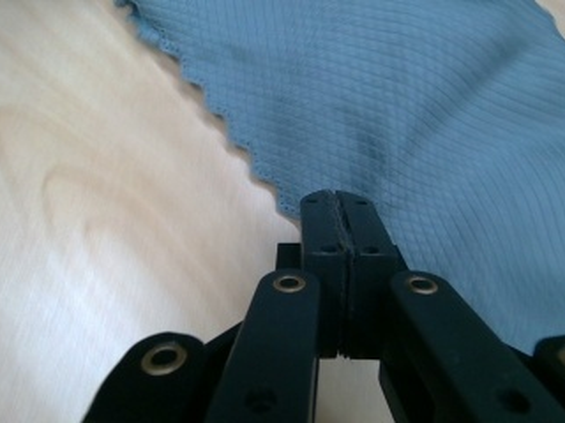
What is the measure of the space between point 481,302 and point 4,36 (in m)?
0.17

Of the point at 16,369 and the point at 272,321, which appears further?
the point at 16,369

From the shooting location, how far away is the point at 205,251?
0.11 metres

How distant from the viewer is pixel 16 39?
0.449 ft

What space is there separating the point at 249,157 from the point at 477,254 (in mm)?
67

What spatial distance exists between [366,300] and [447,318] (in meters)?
0.02

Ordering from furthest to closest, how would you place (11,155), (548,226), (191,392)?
(11,155) → (548,226) → (191,392)

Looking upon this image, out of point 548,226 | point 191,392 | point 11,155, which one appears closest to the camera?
point 191,392

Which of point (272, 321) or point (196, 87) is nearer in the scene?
point (272, 321)

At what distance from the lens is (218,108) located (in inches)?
4.57

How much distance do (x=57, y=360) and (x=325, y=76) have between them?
10.9cm

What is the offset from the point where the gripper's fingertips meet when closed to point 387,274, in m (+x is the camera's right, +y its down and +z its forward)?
(0.006, 0.006, -0.036)

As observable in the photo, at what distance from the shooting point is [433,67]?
0.378 feet

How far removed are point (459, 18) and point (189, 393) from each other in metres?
0.14

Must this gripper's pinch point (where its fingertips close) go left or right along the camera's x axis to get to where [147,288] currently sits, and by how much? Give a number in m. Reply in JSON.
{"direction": "left", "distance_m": 0.051}

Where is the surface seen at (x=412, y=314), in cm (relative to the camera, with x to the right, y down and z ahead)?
(2.1, 1.7, 6.2)

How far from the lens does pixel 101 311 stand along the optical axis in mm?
105

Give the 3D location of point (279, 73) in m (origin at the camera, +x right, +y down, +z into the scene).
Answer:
(-0.001, -0.044, 0.122)

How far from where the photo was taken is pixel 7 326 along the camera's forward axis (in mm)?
103

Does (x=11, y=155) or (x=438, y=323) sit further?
(x=11, y=155)

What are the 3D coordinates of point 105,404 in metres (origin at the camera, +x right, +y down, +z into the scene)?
(-0.023, 0.025, 0.051)

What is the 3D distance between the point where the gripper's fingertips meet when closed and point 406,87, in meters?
0.05

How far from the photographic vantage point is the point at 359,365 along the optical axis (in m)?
0.10

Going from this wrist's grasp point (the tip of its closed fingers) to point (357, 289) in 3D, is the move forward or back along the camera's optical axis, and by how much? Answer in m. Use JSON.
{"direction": "back", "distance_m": 0.035}

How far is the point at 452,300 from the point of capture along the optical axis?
0.07m

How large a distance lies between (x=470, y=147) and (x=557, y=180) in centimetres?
2.5

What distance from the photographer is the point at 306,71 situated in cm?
12.1
